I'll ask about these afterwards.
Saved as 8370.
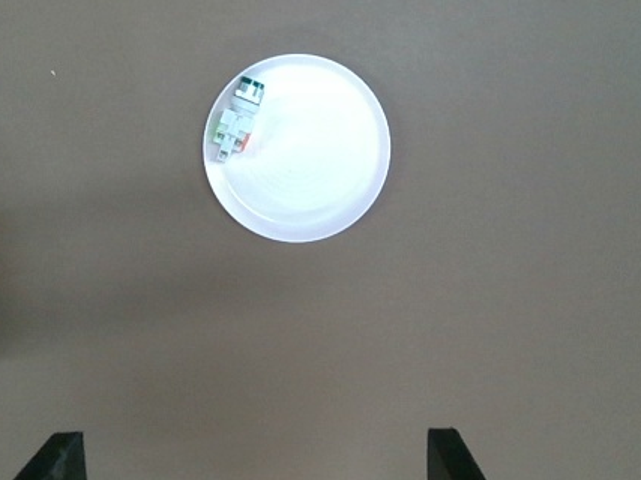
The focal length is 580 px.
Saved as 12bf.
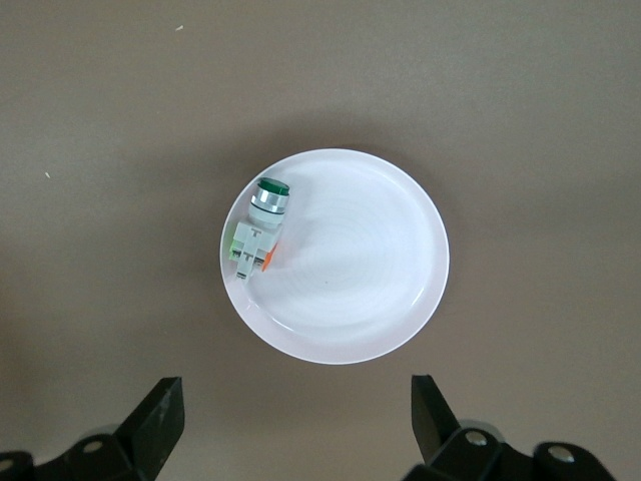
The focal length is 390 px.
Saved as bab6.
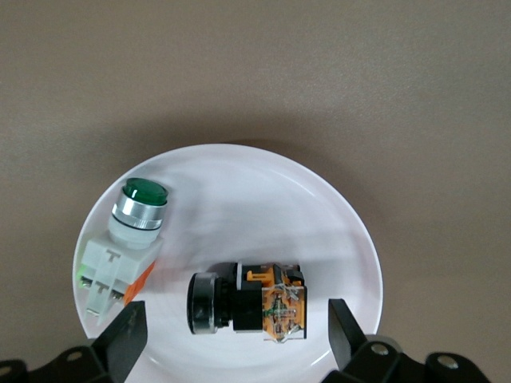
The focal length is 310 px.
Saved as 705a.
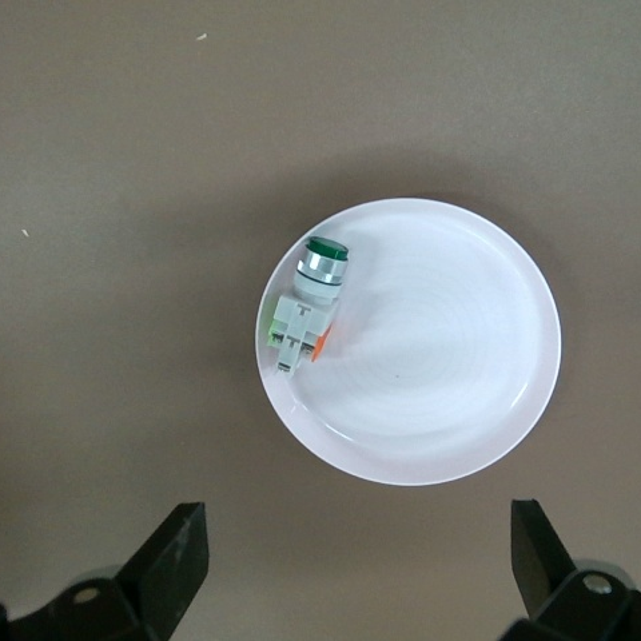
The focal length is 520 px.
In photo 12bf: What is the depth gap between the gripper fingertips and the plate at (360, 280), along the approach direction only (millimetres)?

About 170 millimeters, forward only.

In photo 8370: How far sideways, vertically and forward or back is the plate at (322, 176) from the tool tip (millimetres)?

Shift 43 millimeters to the right, 65 millimeters up and 437 millimeters forward.

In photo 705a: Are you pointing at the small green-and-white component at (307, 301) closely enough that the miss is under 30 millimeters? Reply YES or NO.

NO

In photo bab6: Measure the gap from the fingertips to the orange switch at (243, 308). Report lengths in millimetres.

Something like 8 millimeters.

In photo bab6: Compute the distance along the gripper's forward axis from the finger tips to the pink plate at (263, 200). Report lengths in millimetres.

26 millimeters or so.

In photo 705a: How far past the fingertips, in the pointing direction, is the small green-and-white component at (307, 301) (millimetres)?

Roughly 136 millimeters ahead of the tips.

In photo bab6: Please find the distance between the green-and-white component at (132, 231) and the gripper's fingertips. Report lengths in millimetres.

68 millimeters from the fingertips.

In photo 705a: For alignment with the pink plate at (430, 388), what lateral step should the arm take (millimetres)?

About 37 millimeters to the right, I think.

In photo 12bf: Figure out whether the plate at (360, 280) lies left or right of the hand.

Right, that's it.

